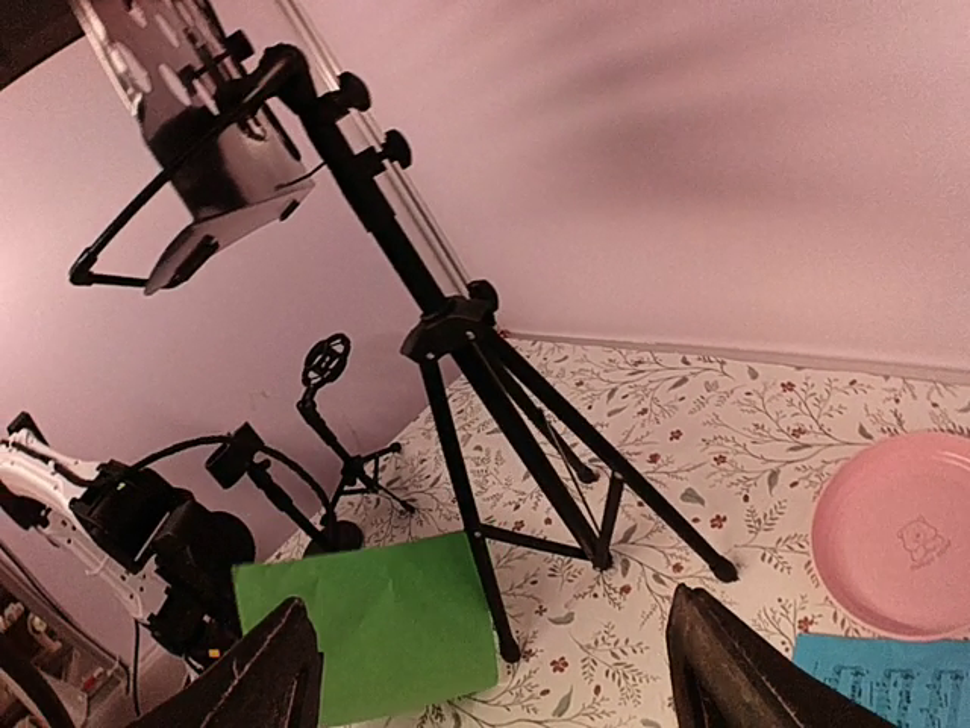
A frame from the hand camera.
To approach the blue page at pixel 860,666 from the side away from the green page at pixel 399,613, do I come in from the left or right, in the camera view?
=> right
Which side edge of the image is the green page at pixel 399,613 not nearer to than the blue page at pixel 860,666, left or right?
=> right
